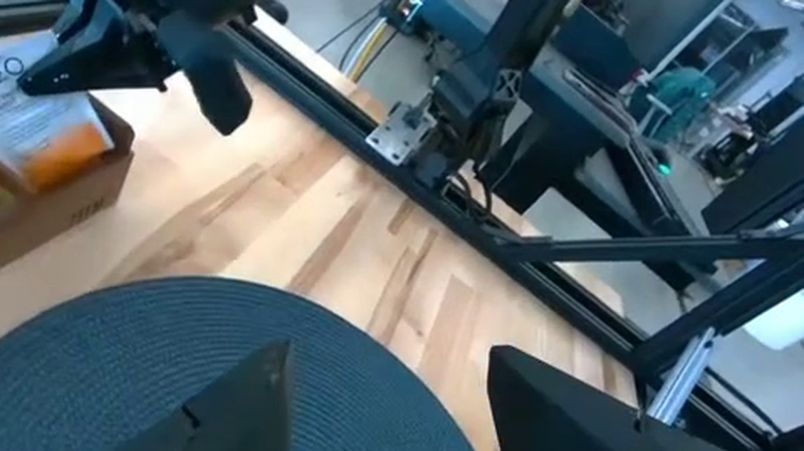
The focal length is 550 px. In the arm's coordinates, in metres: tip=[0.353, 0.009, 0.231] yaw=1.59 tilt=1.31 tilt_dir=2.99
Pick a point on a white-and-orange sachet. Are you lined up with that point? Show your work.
White-and-orange sachet: at (17, 109)
Spot straight below the gripper: below the picture
Error right in the picture: about -0.152 m
Error up in the picture: about 0.231 m
Picture right, in the arm's axes = (cos(yaw), sin(yaw)) = (cos(1.59), sin(1.59)) = (-0.019, 1.000)
Picture up, in the arm's axes = (-sin(yaw), cos(yaw)) = (-1.000, -0.019)
Move = error right * picture right + error up * picture up = -0.152 * (-0.019, 1.000) + 0.231 * (-1.000, -0.019) = (-0.228, -0.156) m
Goal = tip + move = (0.353, 0.009) + (-0.228, -0.156) = (0.125, -0.147) m
Length of the move = sqrt((-0.228)^2 + (-0.156)^2) = 0.276 m
Lined up (within 0.02 m)? 0.276 >= 0.02, so no
